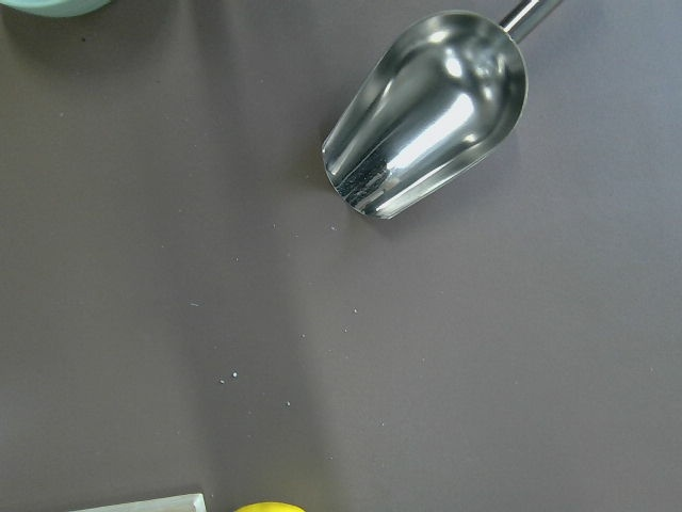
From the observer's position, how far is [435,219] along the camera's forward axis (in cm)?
35.7

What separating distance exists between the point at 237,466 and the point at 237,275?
143 mm

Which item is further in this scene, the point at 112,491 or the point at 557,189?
the point at 112,491

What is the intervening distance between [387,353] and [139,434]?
19.8 centimetres

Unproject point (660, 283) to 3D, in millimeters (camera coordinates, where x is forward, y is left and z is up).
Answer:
(350, -226, -20)

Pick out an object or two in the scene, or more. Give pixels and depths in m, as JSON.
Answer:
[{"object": "metal scoop", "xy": [425, 117], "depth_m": 0.331}]

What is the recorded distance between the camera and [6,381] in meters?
0.38

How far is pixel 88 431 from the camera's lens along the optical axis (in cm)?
37.5

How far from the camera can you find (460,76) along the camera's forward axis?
1.071ft

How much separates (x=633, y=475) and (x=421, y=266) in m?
0.21

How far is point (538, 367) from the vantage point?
1.169 feet

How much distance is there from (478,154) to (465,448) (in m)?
0.21

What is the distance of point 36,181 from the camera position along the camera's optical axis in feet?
1.22

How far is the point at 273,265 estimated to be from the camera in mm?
364

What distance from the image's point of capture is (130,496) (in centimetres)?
37.5

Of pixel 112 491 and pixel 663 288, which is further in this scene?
pixel 112 491

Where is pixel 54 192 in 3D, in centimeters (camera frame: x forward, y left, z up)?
(37.1, 21.7, 4.7)
